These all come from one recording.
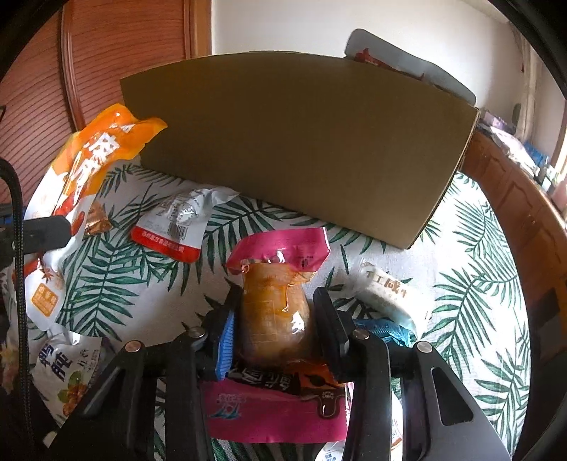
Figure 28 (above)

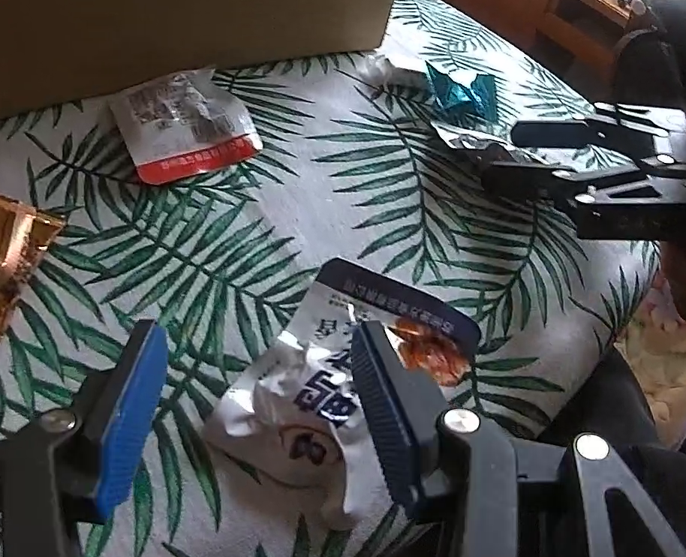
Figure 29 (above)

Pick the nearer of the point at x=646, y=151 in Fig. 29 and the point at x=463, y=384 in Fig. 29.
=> The point at x=463, y=384 in Fig. 29
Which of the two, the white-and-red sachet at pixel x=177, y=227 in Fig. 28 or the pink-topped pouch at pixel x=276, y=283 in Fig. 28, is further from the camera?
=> The white-and-red sachet
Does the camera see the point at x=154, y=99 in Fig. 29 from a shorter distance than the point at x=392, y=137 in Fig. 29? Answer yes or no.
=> Yes
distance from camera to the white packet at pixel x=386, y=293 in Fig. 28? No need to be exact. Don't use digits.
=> Five inches
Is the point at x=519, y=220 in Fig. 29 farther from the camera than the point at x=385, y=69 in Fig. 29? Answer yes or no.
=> No
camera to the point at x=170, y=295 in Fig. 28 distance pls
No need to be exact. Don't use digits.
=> Five inches
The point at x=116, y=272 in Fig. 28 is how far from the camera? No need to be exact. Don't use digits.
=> Five inches
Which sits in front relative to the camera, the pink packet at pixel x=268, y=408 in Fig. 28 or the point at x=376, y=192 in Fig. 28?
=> The pink packet at pixel x=268, y=408 in Fig. 28
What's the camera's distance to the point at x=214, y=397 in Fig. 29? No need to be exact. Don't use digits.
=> Six inches
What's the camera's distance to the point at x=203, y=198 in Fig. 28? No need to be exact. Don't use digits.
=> Six inches
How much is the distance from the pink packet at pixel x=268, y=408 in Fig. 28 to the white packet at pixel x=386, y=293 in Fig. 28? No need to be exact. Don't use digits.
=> Four inches
